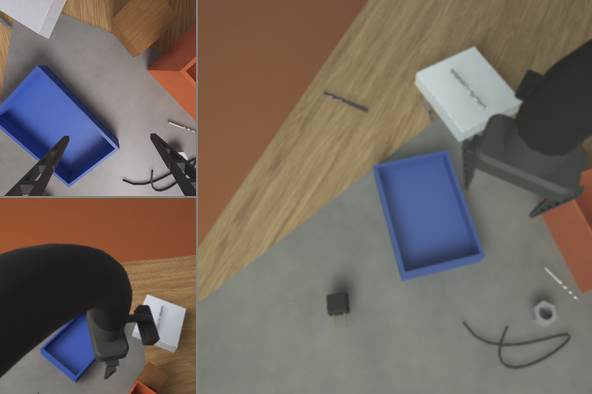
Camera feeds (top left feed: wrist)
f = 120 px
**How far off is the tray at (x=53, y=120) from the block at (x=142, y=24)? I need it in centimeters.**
17.9

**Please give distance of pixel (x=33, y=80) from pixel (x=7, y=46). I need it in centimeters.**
6.3

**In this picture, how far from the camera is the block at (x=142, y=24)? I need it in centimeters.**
12.7

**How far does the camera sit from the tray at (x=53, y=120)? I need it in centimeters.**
20.1

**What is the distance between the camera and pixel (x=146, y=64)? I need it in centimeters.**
17.3

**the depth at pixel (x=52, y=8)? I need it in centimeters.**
14.8

